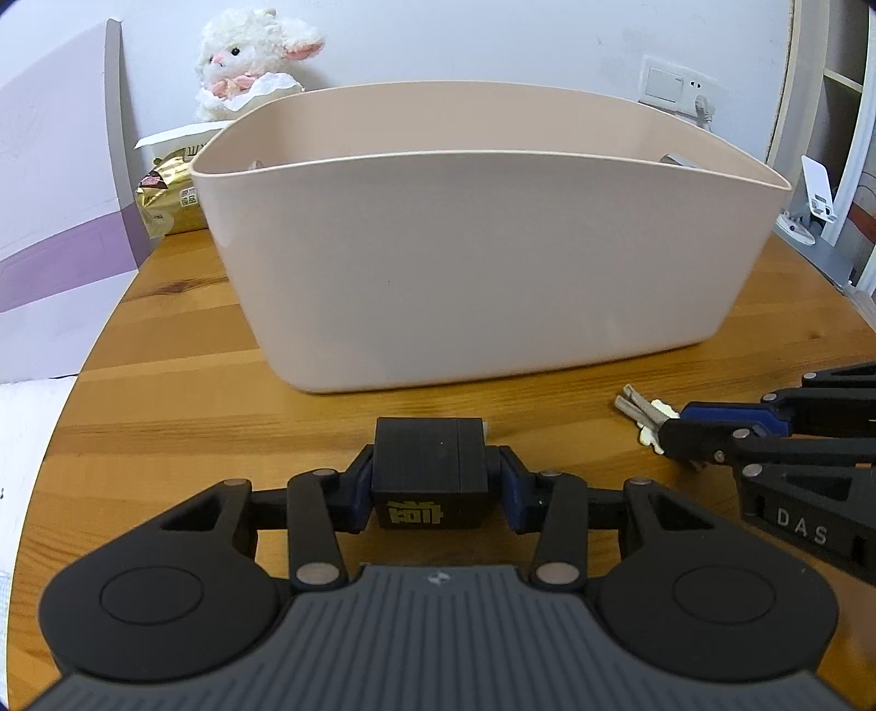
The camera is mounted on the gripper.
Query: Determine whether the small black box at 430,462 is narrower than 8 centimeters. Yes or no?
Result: Yes
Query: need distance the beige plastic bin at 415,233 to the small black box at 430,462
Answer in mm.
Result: A straight line from the beige plastic bin at 415,233 to the small black box at 430,462 would be 72 millimeters long.
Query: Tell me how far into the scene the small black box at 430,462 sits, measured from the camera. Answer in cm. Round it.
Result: The range from the camera to the small black box at 430,462 is 13 centimeters.
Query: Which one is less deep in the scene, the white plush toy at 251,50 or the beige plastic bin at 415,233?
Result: Of the white plush toy at 251,50 and the beige plastic bin at 415,233, nearest the camera position is the beige plastic bin.
